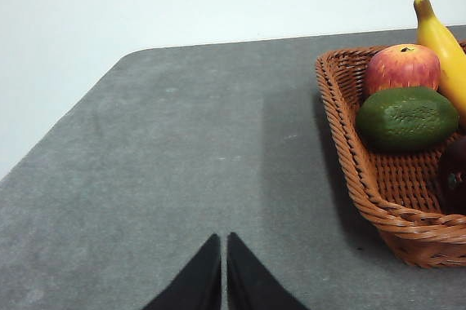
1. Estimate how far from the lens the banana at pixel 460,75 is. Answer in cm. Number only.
35.5
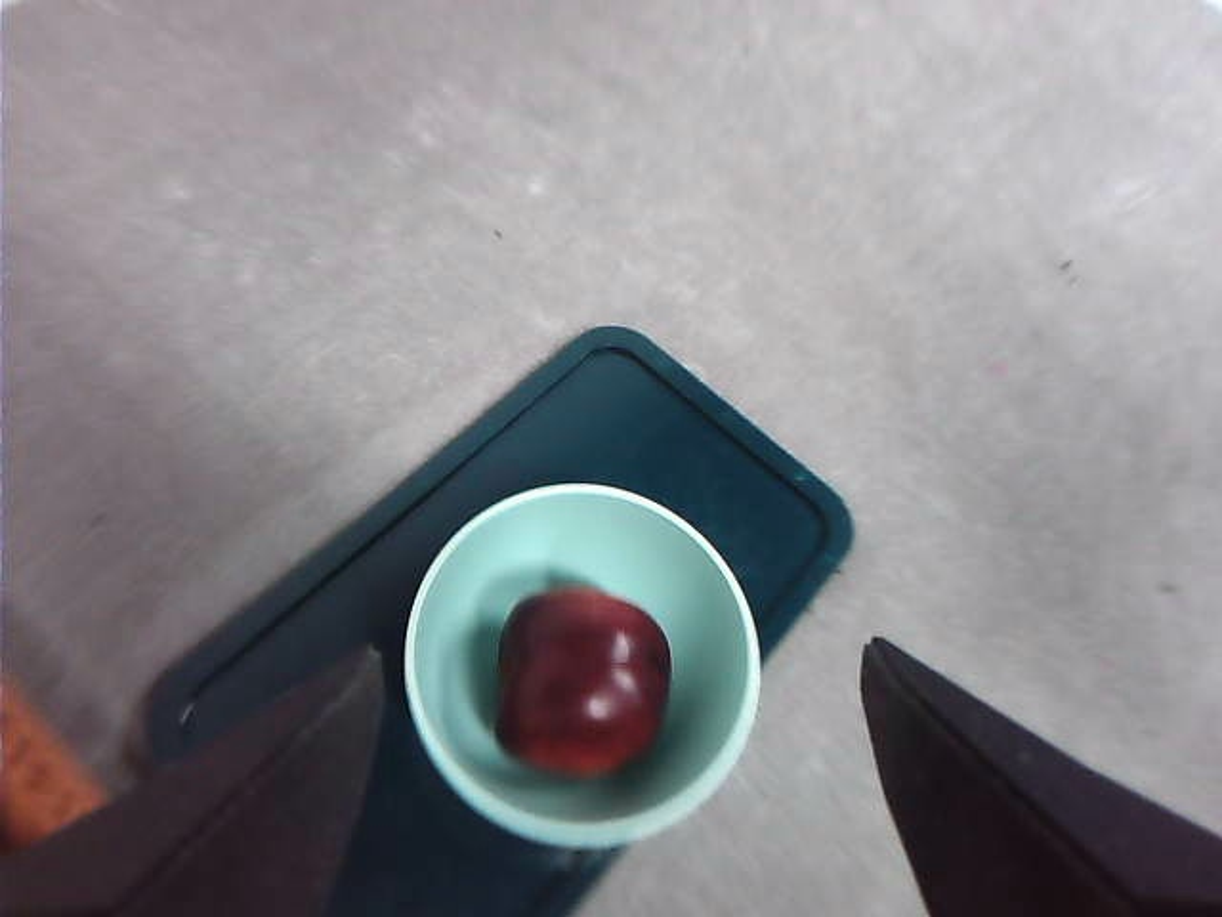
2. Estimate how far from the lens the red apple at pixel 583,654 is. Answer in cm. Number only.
29.8
